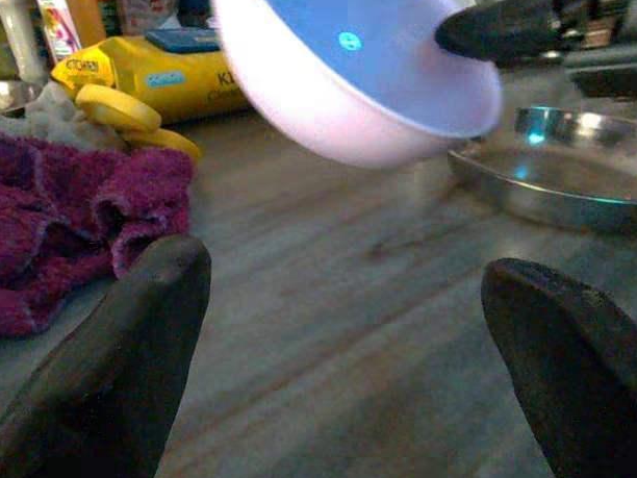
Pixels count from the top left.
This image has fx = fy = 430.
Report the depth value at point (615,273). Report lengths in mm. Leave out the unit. 179
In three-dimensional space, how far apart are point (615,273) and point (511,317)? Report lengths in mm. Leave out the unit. 126
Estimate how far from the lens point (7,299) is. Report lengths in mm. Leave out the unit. 144
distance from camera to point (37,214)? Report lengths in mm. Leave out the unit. 170
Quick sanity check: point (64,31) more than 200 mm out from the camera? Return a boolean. true
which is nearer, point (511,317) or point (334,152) point (511,317)
